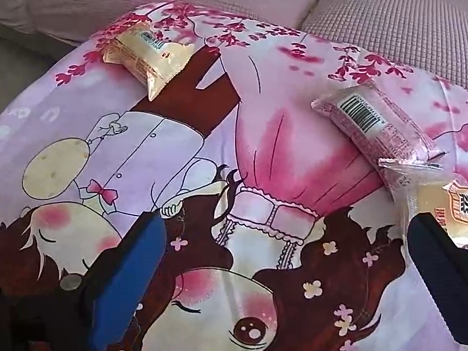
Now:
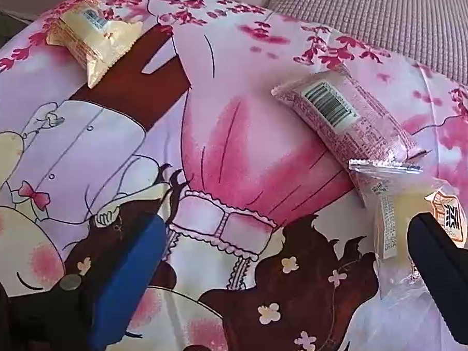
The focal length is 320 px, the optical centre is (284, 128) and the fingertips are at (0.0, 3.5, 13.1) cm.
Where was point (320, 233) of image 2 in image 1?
[355, 222]
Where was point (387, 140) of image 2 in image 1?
[410, 142]
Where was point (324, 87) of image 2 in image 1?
[355, 99]
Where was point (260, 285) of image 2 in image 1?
[304, 265]
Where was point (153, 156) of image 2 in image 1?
[212, 158]
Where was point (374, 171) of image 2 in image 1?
[400, 168]
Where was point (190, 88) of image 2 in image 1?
[240, 101]
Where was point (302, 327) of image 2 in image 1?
[341, 300]
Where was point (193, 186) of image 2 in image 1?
[247, 183]
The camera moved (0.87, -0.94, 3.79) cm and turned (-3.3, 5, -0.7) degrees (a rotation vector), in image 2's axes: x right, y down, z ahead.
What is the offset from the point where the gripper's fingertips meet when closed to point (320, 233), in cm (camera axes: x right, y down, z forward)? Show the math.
Match in image 1: (355, 222)
Lens distortion: small
Without the rotation = (355, 222) rotated by (3.3, -5, 0.7) degrees = (324, 202)
Disparity in y = 202 - 233 = -31 px
Pixels from centre = 202 - 128 = 74 px
Depth = (focal length · move down - pixels from centre · move ahead) / disparity = (320 · (-0.94) - 74 · 3.79) / (-31) = (-300.8 - 280.46) / (-31) = -581.26 / (-31) = 18.8 cm
Right of the camera ≈ 2.2 cm
Down from the camera ≈ 6.4 cm
Offset = (right, down, depth) - fingertips = (2.2, 6.4, 18.8) - (0.0, 3.5, 13.1) = (2.2, 2.9, 5.7) cm
Between the fingers? no
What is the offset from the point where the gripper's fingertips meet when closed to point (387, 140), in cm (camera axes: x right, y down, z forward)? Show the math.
Match in image 1: (410, 142)
Lens distortion: small
Without the rotation = (410, 142) rotated by (3.3, -5, 0.7) degrees = (379, 125)
Disparity in y = 125 - 140 = -15 px
Pixels from centre = 125 - 128 = -3 px
Depth = (focal length · move down - pixels from centre · move ahead) / disparity = (320 · (-0.94) - (-3) · 3.79) / (-15) = (-300.8 - (-11.37)) / (-15) = -289.43 / (-15) = 19.3 cm
Right of the camera ≈ 6.4 cm
Down from the camera ≈ 0.7 cm
Offset = (right, down, depth) - fingertips = (6.4, 0.7, 19.3) - (0.0, 3.5, 13.1) = (6.4, -2.8, 6.2) cm
Between the fingers? no
